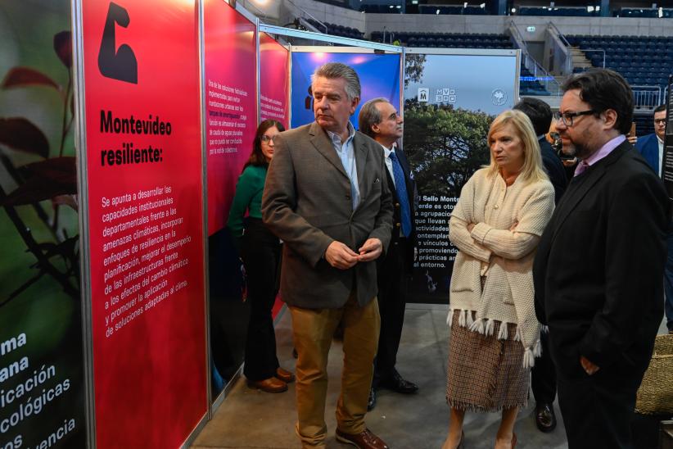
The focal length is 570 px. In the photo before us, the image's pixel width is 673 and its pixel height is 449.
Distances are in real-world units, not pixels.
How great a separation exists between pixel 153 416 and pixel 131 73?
1.24 meters

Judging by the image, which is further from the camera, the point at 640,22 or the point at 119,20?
the point at 640,22

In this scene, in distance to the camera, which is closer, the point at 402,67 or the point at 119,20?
the point at 119,20

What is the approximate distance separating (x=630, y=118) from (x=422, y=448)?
1741mm

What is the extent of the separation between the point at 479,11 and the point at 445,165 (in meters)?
16.4

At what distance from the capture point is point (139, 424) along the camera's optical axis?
2021mm

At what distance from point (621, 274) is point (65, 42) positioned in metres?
1.54

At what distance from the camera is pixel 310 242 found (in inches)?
85.3

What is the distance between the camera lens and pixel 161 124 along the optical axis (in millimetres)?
2127

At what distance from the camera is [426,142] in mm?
4656

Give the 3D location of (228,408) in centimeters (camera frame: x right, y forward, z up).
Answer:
(-57, 299, -96)

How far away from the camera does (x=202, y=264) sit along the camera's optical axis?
8.63 ft

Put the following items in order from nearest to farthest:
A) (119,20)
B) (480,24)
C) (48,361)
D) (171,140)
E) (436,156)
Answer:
(48,361) → (119,20) → (171,140) → (436,156) → (480,24)

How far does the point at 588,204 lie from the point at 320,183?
3.41 feet

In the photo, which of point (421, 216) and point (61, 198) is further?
point (421, 216)

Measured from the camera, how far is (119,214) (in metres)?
1.81

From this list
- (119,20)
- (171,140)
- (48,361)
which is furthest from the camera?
(171,140)

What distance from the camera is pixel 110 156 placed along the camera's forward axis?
175 centimetres

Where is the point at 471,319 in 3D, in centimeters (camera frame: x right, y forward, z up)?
(55, 235, -39)

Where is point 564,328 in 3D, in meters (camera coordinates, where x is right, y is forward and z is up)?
(0.62, 1.56, -0.29)

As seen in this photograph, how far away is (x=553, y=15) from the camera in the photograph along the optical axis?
1877 cm

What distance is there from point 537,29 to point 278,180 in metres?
18.3

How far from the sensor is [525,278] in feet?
7.49
